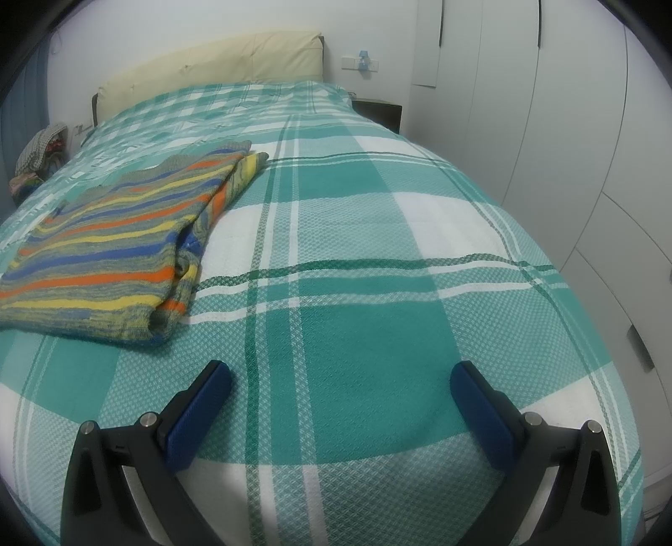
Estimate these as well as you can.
sensor-to-spot at (471, 295) distance: 12.5 centimetres.
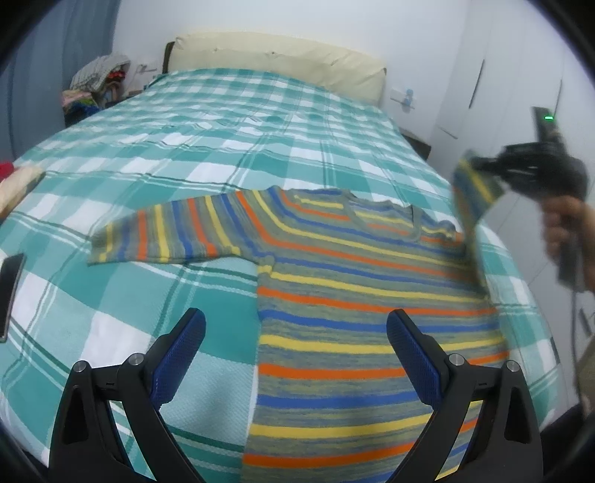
sensor-to-spot at (196, 218) distance: 29.1 centimetres.
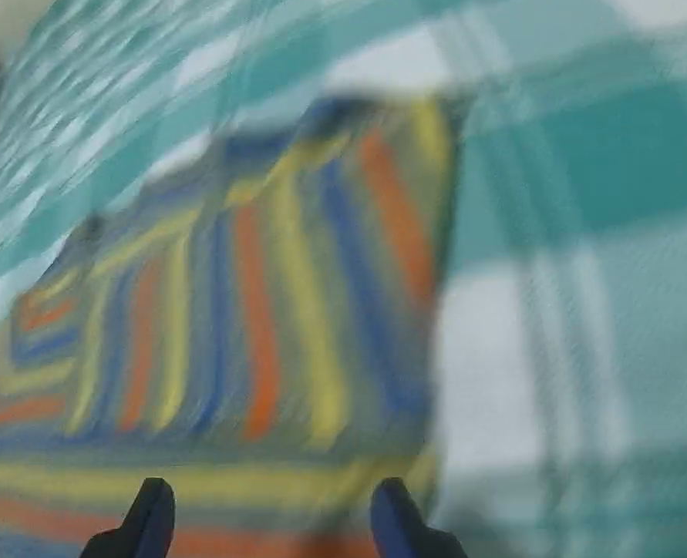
sensor-to-spot at (537, 401) distance: 13.0 centimetres.
